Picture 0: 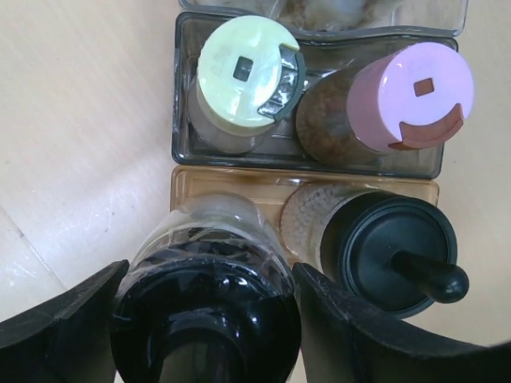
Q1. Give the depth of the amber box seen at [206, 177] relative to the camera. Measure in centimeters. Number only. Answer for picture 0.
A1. 21.2

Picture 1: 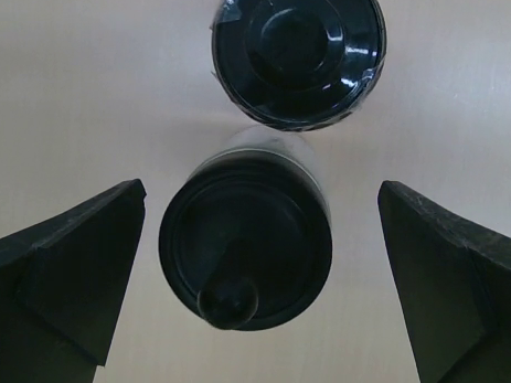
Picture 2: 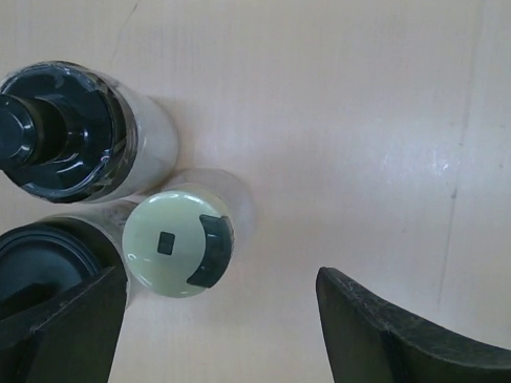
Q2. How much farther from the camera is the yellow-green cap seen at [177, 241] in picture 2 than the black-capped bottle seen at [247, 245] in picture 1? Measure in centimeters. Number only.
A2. 3.4

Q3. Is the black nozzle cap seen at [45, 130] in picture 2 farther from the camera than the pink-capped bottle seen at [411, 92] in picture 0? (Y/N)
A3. N

